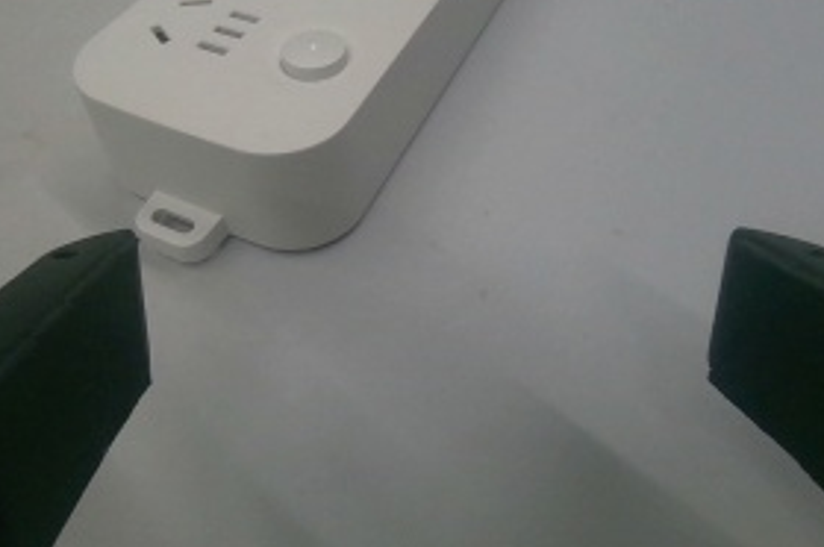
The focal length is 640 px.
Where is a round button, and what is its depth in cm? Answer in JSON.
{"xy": [313, 51], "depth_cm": 13.6}
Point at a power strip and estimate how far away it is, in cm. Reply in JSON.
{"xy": [266, 74], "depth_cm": 13.5}
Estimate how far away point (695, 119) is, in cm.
16.8
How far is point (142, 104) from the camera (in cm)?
13.1
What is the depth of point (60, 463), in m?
0.069
